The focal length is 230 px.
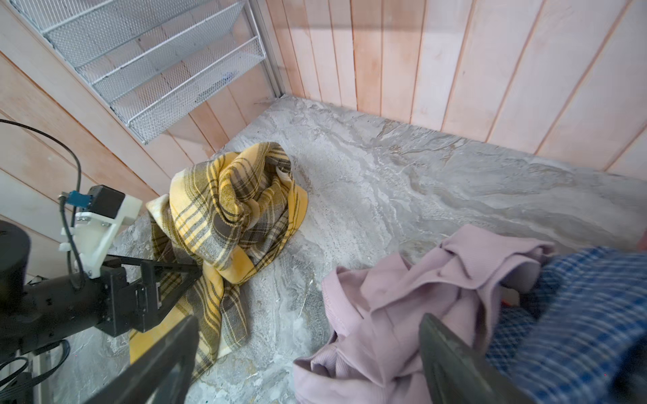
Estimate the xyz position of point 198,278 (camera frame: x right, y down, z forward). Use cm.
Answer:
(-15.2, 10.5, 31.3)

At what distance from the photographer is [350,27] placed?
0.45 metres

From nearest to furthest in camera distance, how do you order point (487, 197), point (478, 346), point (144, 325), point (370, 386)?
point (478, 346) < point (370, 386) < point (144, 325) < point (487, 197)

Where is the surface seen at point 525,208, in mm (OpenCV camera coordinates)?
(295, 13, 305)

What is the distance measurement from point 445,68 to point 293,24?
362mm

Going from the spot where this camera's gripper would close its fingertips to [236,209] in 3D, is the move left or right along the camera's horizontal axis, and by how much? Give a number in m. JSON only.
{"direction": "left", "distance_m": 0.082}

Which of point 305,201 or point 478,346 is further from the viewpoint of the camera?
point 305,201

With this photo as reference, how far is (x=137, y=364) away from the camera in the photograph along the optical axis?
0.198ft

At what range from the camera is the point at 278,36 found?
59.6 cm

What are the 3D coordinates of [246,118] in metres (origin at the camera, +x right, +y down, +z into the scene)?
(-0.191, -0.233, 0.702)

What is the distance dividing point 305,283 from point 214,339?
13.5 cm

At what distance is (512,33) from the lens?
11.97 inches

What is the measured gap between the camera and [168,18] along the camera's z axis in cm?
47.2

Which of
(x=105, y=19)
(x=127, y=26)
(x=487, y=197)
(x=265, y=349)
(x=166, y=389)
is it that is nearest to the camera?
(x=166, y=389)

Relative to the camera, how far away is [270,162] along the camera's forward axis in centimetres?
35.6

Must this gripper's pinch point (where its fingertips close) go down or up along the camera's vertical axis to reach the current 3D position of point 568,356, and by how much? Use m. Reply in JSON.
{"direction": "down", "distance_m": 0.018}

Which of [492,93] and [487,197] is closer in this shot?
[487,197]

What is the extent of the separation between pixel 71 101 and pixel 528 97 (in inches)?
31.13

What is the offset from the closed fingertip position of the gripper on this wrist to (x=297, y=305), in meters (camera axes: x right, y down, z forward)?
(-0.014, 0.087, 0.216)

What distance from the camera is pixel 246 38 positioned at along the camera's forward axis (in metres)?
0.60

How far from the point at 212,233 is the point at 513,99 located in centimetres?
47.0

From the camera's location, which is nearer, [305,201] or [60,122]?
[305,201]

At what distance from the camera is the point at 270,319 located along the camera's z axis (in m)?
0.31

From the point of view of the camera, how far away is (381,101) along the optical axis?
1.657 ft

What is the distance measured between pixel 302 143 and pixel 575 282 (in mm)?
451

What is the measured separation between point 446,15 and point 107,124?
665mm

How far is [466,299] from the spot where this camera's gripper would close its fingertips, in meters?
0.13
